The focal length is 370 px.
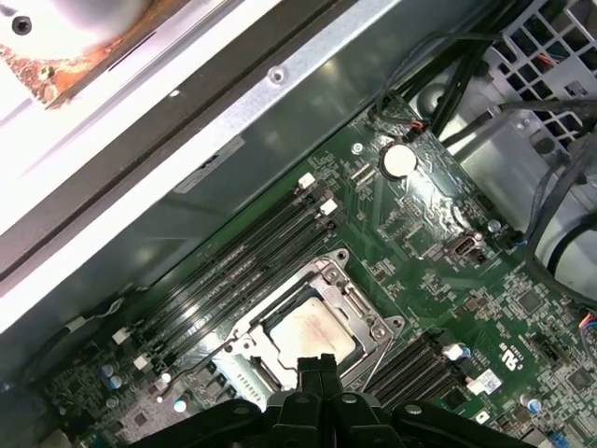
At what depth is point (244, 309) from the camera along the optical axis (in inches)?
9.33

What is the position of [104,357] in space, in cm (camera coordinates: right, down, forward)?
(-12.5, 8.4, 23.9)

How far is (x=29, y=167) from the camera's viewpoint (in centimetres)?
26.6

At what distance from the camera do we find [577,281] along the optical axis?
0.810 feet

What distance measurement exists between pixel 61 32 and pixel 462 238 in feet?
1.001

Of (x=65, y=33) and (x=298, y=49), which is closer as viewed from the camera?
(x=298, y=49)

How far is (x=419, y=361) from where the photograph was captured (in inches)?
9.10

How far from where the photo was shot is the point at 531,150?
25.0 cm

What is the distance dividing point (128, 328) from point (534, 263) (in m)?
0.251

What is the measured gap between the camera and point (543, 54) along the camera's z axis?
0.676ft

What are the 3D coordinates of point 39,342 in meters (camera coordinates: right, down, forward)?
(-0.124, 0.055, 0.176)

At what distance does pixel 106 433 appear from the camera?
238 mm

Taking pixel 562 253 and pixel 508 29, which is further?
pixel 562 253

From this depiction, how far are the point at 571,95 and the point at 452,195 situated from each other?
84 mm

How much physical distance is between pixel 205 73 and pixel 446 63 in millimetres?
220

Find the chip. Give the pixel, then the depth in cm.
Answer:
(312,330), 22.9 cm

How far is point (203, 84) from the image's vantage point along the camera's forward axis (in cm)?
8.9

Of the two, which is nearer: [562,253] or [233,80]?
[233,80]
